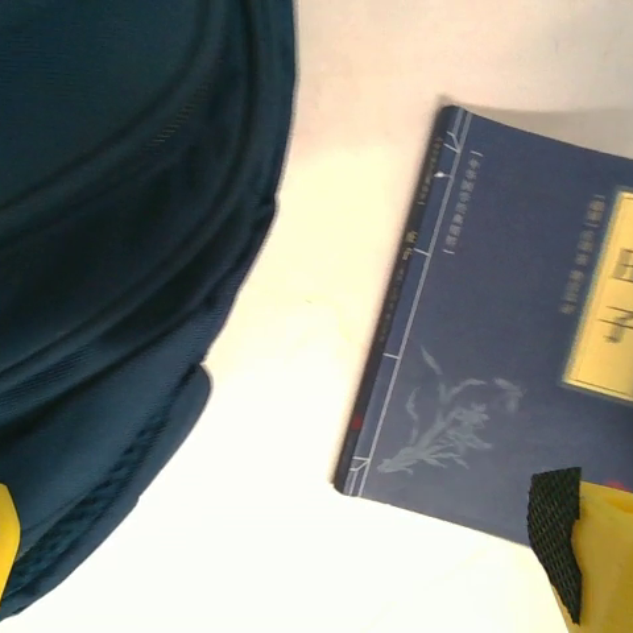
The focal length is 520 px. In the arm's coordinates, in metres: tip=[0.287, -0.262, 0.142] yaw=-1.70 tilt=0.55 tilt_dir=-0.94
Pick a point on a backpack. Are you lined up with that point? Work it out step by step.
Backpack: pixel (32, 276)
Where the gripper would land: (175, 403)
Error right in the image ≈ -0.040 m
Error up in the image ≈ 0.041 m
Image right, in the arm's axes = (cos(yaw), sin(yaw)) = (cos(-1.70), sin(-1.70)) = (-0.129, -0.992)
Image up, in the arm's axes = (-sin(yaw), cos(yaw)) = (0.992, -0.129)
Move = error right * image right + error up * image up = -0.040 * (-0.129, -0.992) + 0.041 * (0.992, -0.129) = (0.046, 0.034) m
New position = tip + move = (0.287, -0.262) + (0.046, 0.034) = (0.333, -0.228) m
Distance to move = sqrt(0.046^2 + 0.034^2) = 0.057 m
Lined up (within 0.02 m)? 0.057 >= 0.02, so no
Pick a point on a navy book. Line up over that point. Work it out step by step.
Navy book: pixel (524, 356)
Where the gripper would land: (175, 403)
Error right in the image ≈ 0.185 m
Error up in the image ≈ -0.005 m, after correcting for the viewing angle (in raw pixels, the point is above the landing spot)
Image right, in the arm's axes = (cos(yaw), sin(yaw)) = (cos(-1.70), sin(-1.70)) = (-0.129, -0.992)
Image up, in the arm's axes = (-sin(yaw), cos(yaw)) = (0.992, -0.129)
Move = error right * image right + error up * image up = 0.185 * (-0.129, -0.992) + (-0.005) * (0.992, -0.129) = (-0.029, -0.183) m
New position = tip + move = (0.287, -0.262) + (-0.029, -0.183) = (0.258, -0.445) m
Distance to move = sqrt((-0.029)^2 + (-0.183)^2) = 0.185 m
Lined up to begin with (within 0.02 m)? 0.185 >= 0.02, so no
